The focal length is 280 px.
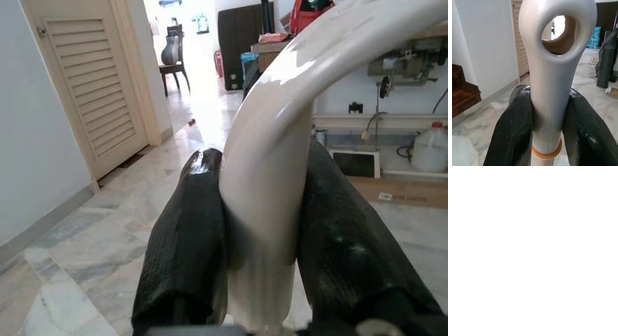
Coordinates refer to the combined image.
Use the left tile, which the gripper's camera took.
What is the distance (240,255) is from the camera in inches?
2.83

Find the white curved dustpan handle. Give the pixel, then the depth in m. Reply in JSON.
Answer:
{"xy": [269, 182], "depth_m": 0.060}

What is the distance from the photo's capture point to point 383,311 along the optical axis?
0.222 ft

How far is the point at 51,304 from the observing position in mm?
1003

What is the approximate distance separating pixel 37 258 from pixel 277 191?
1.49 meters

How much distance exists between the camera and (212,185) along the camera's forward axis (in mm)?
70

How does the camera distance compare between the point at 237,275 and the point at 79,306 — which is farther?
the point at 79,306

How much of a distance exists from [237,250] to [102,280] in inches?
46.27

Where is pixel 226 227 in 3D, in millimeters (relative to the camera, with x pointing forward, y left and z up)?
(69, -1, -16)

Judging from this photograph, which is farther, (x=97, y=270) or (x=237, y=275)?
(x=97, y=270)

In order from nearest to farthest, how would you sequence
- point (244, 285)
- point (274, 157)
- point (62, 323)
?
point (274, 157)
point (244, 285)
point (62, 323)

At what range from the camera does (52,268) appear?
3.788 ft

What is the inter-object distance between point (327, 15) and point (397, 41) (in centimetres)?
1.7

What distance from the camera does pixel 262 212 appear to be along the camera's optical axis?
63 millimetres

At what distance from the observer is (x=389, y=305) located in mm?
68

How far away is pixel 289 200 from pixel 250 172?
1.2 cm

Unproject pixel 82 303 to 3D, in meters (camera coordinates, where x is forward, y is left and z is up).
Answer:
(0.988, 0.497, -0.497)

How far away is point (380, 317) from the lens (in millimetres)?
68
